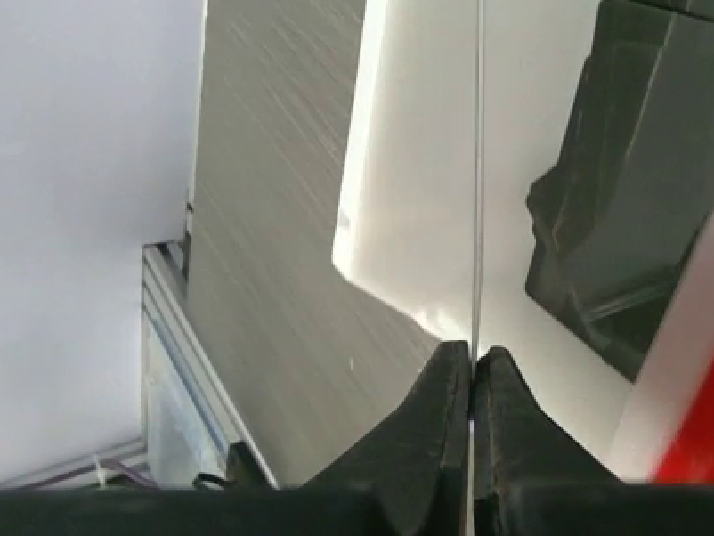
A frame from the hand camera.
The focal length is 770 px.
- more remote of point (248, 134) and point (357, 134): Point (248, 134).
- more remote of point (538, 228) and point (57, 13): Point (57, 13).
- more remote of point (141, 244) and point (488, 253): Point (141, 244).
- point (529, 250) camera depth: 25.2 centimetres.
